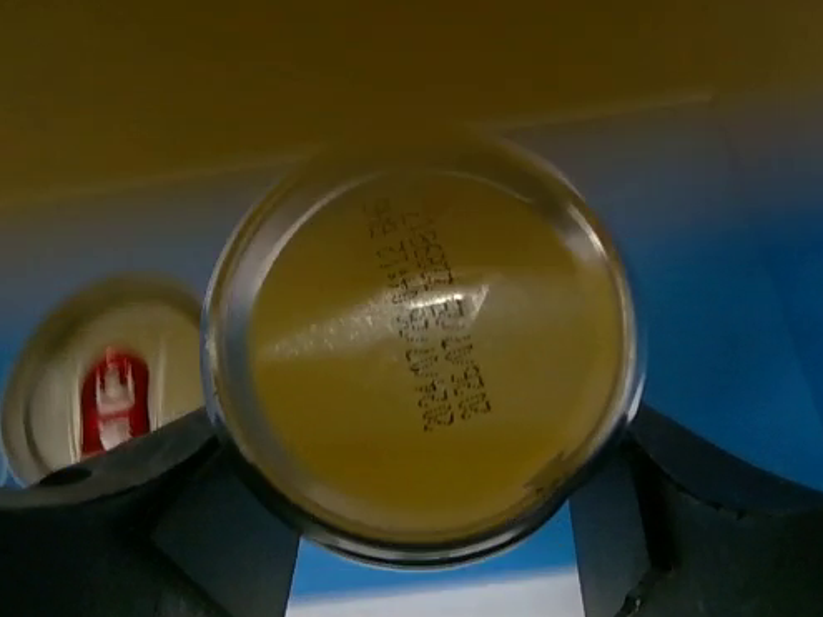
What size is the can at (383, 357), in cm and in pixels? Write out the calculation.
Real size ~ 6.0 cm
Edges: (203, 379), (637, 327)
Apparent size = sqrt((637 - 203)**2 + (379 - 327)**2) = 437 px
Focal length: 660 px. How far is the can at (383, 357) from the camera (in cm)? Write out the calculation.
Distance = focal length * real size / apparent size = 660 * 6.0 / 437 = 9.1 cm
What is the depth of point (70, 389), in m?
0.140
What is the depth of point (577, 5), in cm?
35.1
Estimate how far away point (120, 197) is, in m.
0.331
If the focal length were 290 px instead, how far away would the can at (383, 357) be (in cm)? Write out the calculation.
Distance = focal length * real size / apparent size = 290 * 6.0 / 437 = 4.0 cm
